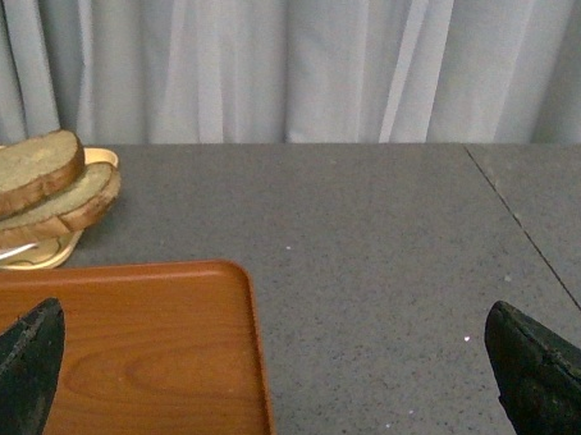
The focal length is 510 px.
Pointing the fingers straight at the brown wooden tray at pixel [160, 417] calls for a shift of six centimetres left and twenty-three centimetres down.
Ignoring sideways offset, the brown wooden tray at pixel [160, 417] is ahead of the fingertips along the approach axis by fifteen centimetres.
